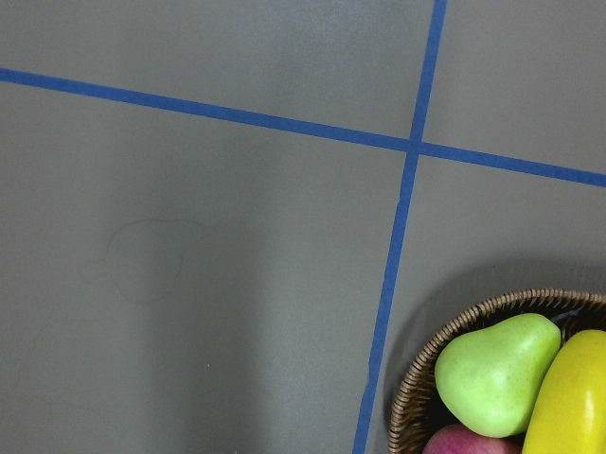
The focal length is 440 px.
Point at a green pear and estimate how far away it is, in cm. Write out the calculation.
Location: (490, 369)
Edges: (469, 426), (513, 317)
Size in pixels = sqrt((513 - 469)**2 + (426 - 317)**2) = 118 px
True size ~ 8.0 cm
Depth = focal length * true size / size in pixels = 440 * 8.0 / 118 = 29.8 cm
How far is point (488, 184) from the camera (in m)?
0.352
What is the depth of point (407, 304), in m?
0.356
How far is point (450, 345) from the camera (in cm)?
31.1
